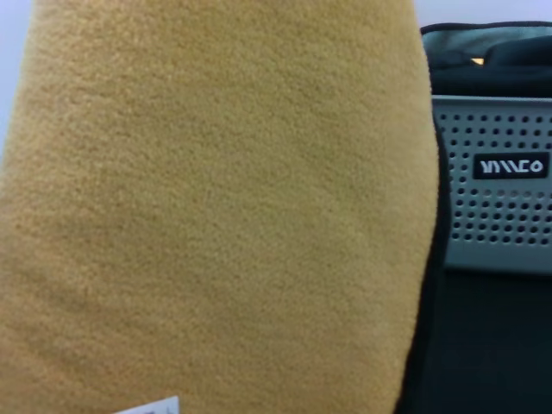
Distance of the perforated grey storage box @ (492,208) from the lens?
~43.5cm

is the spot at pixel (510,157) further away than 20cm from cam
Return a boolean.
true

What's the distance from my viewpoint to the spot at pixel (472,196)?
~43.5cm

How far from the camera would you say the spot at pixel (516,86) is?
~39.4cm

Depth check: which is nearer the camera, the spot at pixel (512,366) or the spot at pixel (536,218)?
the spot at pixel (512,366)

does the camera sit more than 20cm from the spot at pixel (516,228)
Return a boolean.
true

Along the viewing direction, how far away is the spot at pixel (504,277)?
~46.0cm

